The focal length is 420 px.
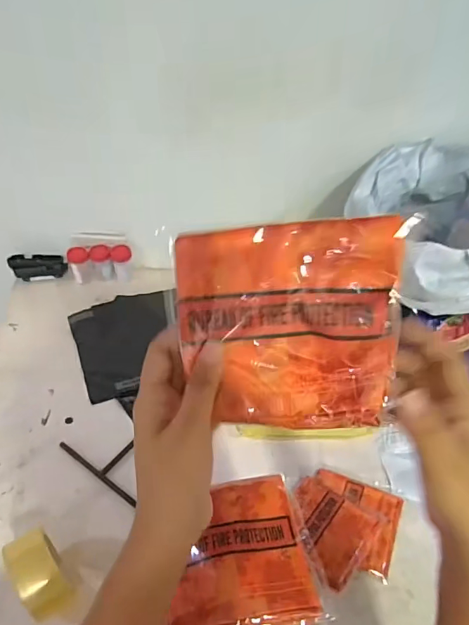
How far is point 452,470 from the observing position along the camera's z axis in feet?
0.786

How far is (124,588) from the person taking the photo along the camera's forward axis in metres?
0.216

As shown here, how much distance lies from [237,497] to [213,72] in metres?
0.653

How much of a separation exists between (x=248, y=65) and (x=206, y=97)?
0.249 ft

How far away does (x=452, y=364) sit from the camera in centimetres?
27.8

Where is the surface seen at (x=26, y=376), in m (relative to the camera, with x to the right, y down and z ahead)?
(-0.385, 0.122, 0.745)

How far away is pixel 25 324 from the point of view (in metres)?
0.846

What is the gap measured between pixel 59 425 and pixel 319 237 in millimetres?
597

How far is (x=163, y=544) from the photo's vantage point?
21.5cm

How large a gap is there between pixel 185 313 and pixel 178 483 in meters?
0.100

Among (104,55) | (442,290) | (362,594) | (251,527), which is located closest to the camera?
(251,527)

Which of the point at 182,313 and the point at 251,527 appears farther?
the point at 251,527

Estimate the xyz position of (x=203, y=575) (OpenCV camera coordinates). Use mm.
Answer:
(-25, 214, 304)

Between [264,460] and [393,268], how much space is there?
0.488 meters

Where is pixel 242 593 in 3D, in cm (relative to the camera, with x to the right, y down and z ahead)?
(0.7, 22.0, 29.1)

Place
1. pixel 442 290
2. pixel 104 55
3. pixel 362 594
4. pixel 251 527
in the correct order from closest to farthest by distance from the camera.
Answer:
pixel 251 527 → pixel 362 594 → pixel 442 290 → pixel 104 55

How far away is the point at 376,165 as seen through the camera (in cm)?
77.7

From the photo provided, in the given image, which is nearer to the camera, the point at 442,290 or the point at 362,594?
the point at 362,594

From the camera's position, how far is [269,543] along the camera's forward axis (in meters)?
0.334

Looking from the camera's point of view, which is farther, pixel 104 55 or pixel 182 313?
pixel 104 55

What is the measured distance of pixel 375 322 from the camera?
234 millimetres

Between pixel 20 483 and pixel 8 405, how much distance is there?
15.7 centimetres

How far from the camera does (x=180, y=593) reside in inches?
11.69
